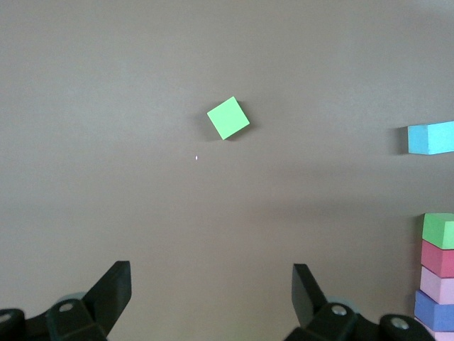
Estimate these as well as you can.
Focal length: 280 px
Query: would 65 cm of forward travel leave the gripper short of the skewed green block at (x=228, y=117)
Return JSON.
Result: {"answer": false}
